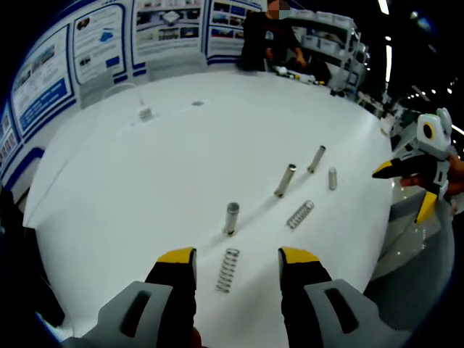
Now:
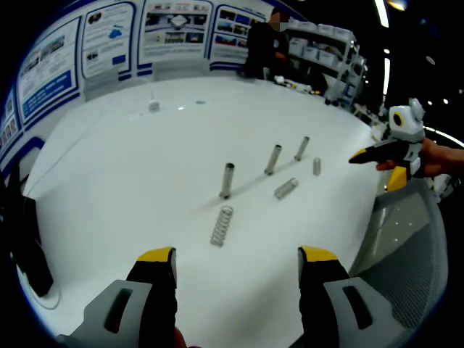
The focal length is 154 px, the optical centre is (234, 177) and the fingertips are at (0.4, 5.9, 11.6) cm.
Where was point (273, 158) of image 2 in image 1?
[285, 180]
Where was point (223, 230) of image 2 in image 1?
[230, 274]
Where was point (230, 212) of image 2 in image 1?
[237, 253]
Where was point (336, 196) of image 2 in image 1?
[354, 213]
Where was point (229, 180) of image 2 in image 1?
[233, 222]
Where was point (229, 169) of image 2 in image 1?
[232, 212]
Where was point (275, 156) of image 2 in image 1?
[287, 179]
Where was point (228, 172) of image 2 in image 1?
[230, 216]
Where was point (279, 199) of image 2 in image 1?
[293, 229]
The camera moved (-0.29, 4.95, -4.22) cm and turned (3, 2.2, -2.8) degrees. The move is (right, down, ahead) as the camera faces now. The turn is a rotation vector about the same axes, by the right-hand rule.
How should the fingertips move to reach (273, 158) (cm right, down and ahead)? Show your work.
In image 1: (285, 180)
Lens distortion: small
With the camera's turn undone = (285, 180) rotated by (-3, -2.2, 2.8) degrees = (278, 190)
Shift in y = 190 - 158 = 32 px
Pixels from centre = 190 - 177 = 13 px
Depth = (focal length × move down - pixels from centre × move ahead) / shift = (154 × 4.95 - 13 × (-4.22)) / 32 = (762.3 - (-54.86)) / 32 = 817.16 / 32 = 25.5 cm
Right of the camera ≈ 6.7 cm
Down from the camera ≈ -3.2 cm
Offset = (right, down, depth) - fingertips = (6.7, -3.2, 25.5) - (0.4, 5.9, 11.6) = (6.3, -9.1, 13.9) cm
Is that point where the fingertips would close? no
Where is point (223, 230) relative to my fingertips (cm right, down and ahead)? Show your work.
In image 1: (230, 274)
Lens distortion: too large to triangulate
Depth ≈ 18.5 cm
Right of the camera ≈ -1.3 cm
Down from the camera ≈ 6.7 cm
Offset = (right, down, depth) - fingertips = (-1.3, 6.7, 18.5) - (0.4, 5.9, 11.6) = (-1.7, 0.8, 6.9) cm
Is that point where the fingertips would close? no
